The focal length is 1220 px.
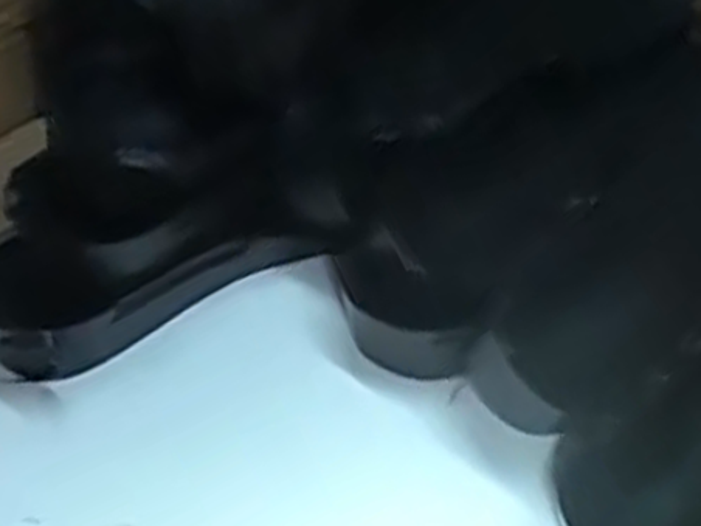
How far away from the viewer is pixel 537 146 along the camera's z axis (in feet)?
1.975

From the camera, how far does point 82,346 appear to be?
531 millimetres

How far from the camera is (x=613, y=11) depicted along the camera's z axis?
25.05 inches

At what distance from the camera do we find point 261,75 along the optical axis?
553 mm

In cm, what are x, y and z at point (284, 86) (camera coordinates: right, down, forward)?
(-3.0, -8.1, 55.5)

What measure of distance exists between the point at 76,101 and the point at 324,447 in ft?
0.637

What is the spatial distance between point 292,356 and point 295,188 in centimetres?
7.7

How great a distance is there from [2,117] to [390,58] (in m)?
0.223

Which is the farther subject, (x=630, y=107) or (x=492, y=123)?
(x=630, y=107)

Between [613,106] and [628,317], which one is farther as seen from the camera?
[613,106]

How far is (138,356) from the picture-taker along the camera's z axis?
557 millimetres

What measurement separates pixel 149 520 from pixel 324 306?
0.436ft

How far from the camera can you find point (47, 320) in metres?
0.520

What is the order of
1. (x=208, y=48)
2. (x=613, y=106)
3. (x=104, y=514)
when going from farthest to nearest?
(x=613, y=106), (x=208, y=48), (x=104, y=514)

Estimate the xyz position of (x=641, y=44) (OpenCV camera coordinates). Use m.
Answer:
(0.159, -0.120, 0.662)

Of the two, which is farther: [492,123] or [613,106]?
[613,106]

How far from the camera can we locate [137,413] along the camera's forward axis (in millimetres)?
537

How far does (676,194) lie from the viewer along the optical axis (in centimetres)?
58.7

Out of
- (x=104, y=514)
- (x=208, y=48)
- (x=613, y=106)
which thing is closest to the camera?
(x=104, y=514)

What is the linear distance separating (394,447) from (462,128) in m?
0.145

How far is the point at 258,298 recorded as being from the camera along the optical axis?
1.896ft

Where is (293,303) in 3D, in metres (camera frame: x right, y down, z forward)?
(-0.027, 0.019, 0.578)

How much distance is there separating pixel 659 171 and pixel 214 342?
0.757 feet
